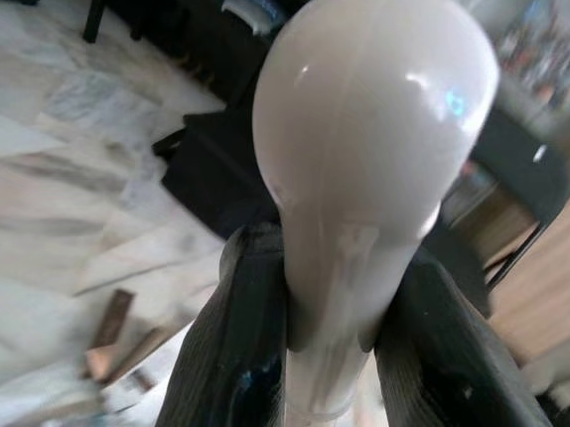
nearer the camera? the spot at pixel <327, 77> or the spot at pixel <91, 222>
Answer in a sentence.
Of the spot at pixel <327, 77> and the spot at pixel <91, 222>, the shallower in depth is the spot at pixel <327, 77>.
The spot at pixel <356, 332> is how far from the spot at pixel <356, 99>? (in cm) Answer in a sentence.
The straight-line distance between the spot at pixel <356, 99> and the spot at pixel <356, 332> is 4.3 cm.
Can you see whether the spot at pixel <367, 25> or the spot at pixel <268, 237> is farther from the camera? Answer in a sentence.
Given the spot at pixel <367, 25> and the spot at pixel <268, 237>, the farther one from the lens is the spot at pixel <268, 237>.
